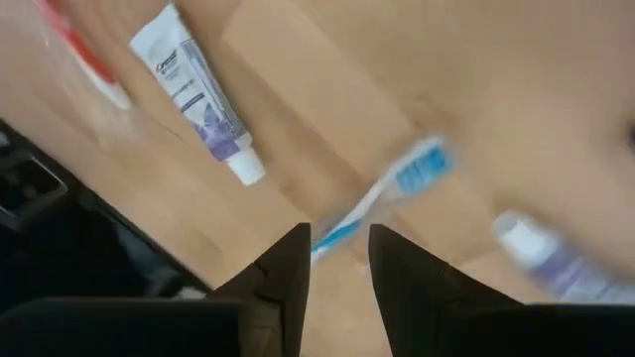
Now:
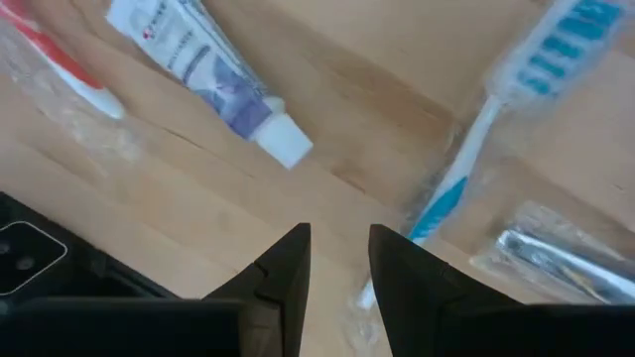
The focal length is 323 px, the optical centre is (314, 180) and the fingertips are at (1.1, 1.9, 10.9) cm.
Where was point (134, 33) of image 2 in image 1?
[149, 63]
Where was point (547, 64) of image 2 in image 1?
[410, 176]
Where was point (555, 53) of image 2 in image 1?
[415, 172]
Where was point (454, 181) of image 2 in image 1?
[351, 221]
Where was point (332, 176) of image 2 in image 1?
[278, 191]
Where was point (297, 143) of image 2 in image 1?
[254, 172]
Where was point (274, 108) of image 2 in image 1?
[242, 146]
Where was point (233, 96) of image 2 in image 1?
[214, 134]
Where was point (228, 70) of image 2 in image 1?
[214, 115]
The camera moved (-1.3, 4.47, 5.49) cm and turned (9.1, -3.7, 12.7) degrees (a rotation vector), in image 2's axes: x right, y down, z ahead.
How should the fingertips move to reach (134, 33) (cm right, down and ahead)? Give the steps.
In image 1: (149, 63)
Lens distortion: small
Corrected for the turn = (149, 63) rotated by (-9.1, 3.7, -12.7) degrees = (165, 154)
Disparity in y = 154 - 33 = 121 px
Pixels from centre = 154 - 180 = -26 px
Depth = (focal length * move down - pixels from centre * move ahead) / disparity = (323 * 4.47 - (-26) * 5.49) / 121 = (1443.81 - (-142.74)) / 121 = 1586.55 / 121 = 13.1 cm
Right of the camera: about -7.4 cm
Down from the camera: about -6.1 cm
From the fingertips = (right, down, depth) - fingertips = (-7.4, -6.1, 13.1) - (1.1, 1.9, 10.9) = (-8.5, -8.0, 2.2) cm
Is that point where the fingertips would close? no
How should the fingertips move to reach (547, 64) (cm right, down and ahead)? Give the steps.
In image 1: (410, 176)
Lens distortion: small
Corrected for the turn = (410, 176) rotated by (-9.1, 3.7, -12.7) degrees = (436, 204)
Disparity in y = 204 - 64 = 140 px
Pixels from centre = 204 - 180 = 24 px
Depth = (focal length * move down - pixels from centre * move ahead) / disparity = (323 * 4.47 - 24 * 5.49) / 140 = (1443.81 - 131.76) / 140 = 1312.05 / 140 = 9.4 cm
Right of the camera = (x - centre x) * depth / focal length = (547 - 314) * 9.4 / 323 = 6.8 cm
Down from the camera = (y - centre y) * depth / focal length = (64 - 180) * 9.4 / 323 = -3.4 cm
From the fingertips = (right, down, depth) - fingertips = (6.8, -3.4, 9.4) - (1.1, 1.9, 10.9) = (5.7, -5.3, -1.5) cm
Is that point where the fingertips would close? no
